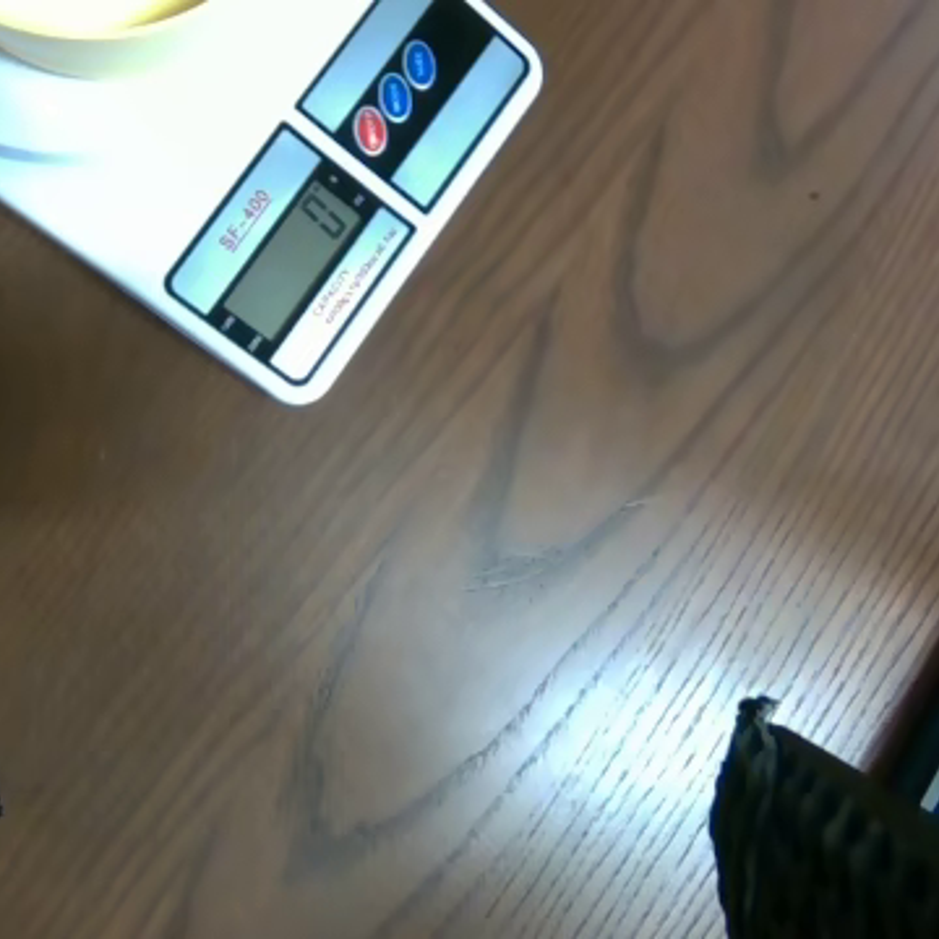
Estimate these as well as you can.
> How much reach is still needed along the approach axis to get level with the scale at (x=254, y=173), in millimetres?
214 millimetres.
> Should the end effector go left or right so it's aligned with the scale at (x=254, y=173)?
Left.
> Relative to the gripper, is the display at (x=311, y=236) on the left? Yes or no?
Yes.
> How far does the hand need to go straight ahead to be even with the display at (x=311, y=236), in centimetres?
21 centimetres.
